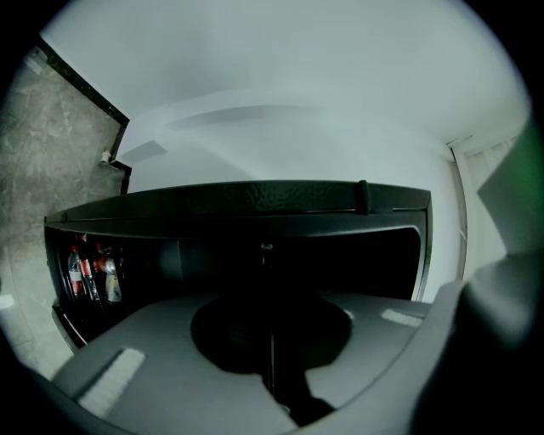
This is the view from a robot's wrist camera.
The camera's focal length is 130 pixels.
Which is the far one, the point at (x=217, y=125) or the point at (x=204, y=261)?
The point at (x=217, y=125)
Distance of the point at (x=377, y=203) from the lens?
8.5 cm
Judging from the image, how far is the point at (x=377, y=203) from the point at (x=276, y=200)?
8.2 cm
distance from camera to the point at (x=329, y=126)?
48.4 cm
